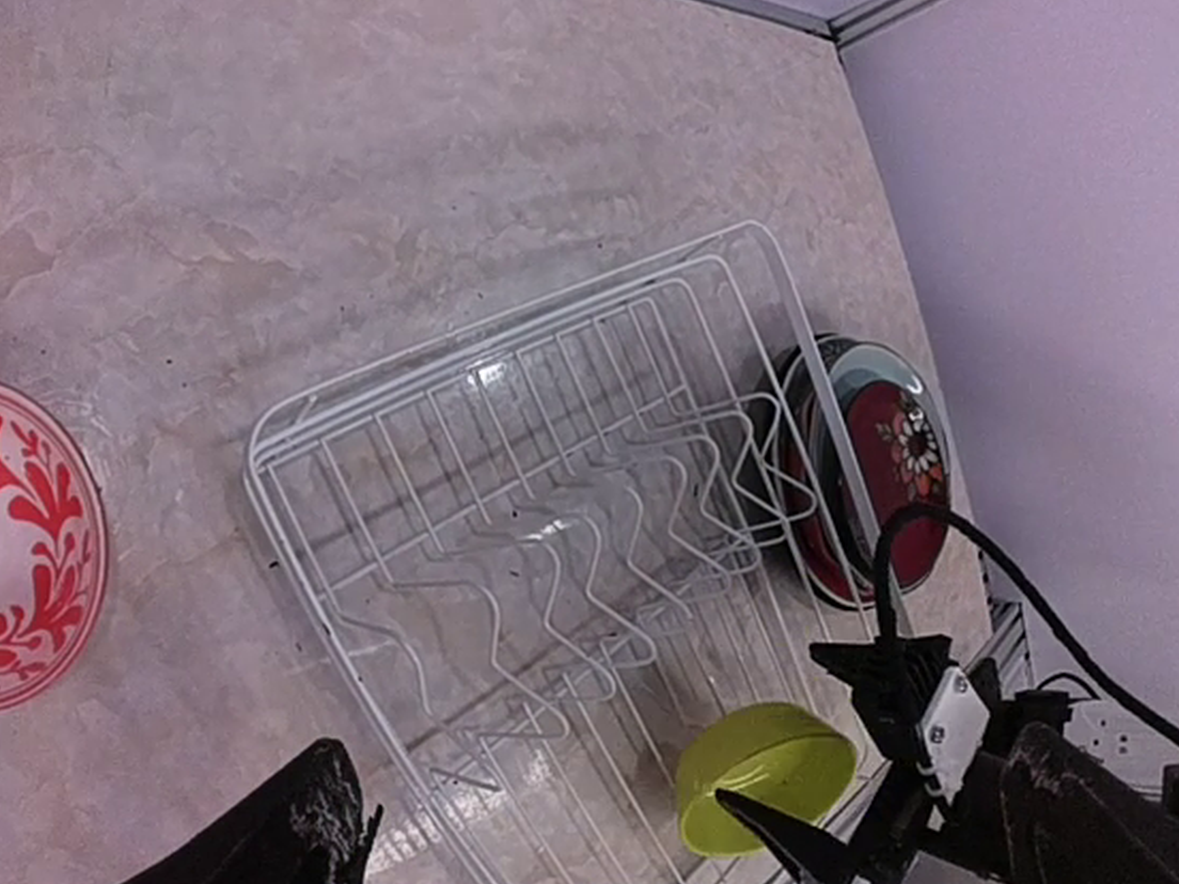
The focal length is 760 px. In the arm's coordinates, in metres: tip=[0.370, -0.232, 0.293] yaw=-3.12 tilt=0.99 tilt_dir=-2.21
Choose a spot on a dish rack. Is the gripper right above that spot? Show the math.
Dish rack: at (524, 515)
Going straight down, the gripper lands at: (251, 647)
Gap right in the picture ≈ 0.148 m
Gap up in the picture ≈ 0.076 m
Picture right, in the arm's axes = (cos(yaw), sin(yaw)) = (cos(-3.12), sin(-3.12)) = (-1.000, -0.022)
Picture up, in the arm's axes = (-sin(yaw), cos(yaw)) = (0.022, -1.000)
Move = gap right × picture right + gap up × picture up = 0.148 × (-1.000, -0.022) + 0.076 × (0.022, -1.000) = (-0.146, -0.079) m
Goal = tip + move = (0.370, -0.232) + (-0.146, -0.079) = (0.224, -0.311) m
Distance to move = √((-0.146)² + (-0.079)²) = 0.166 m
Lined up (within 0.02 m)? 0.166 ≥ 0.02, so no
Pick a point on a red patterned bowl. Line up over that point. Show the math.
Red patterned bowl: at (43, 513)
Going straight down, the gripper lands at: (251, 647)
Gap right in the picture ≈ -0.099 m
Gap up in the picture ≈ 0.047 m
Picture right, in the arm's axes = (cos(yaw), sin(yaw)) = (cos(-3.12), sin(-3.12)) = (-1.000, -0.022)
Picture up, in the arm's axes = (-sin(yaw), cos(yaw)) = (0.022, -1.000)
Move = gap right × picture right + gap up × picture up = -0.099 × (-1.000, -0.022) + 0.047 × (0.022, -1.000) = (0.100, -0.045) m
Goal = tip + move = (0.370, -0.232) + (0.100, -0.045) = (0.470, -0.277) m
Distance to move = √(0.100² + (-0.045)²) = 0.110 m
Lined up to begin with (within 0.02 m)? 0.110 ≥ 0.02, so no
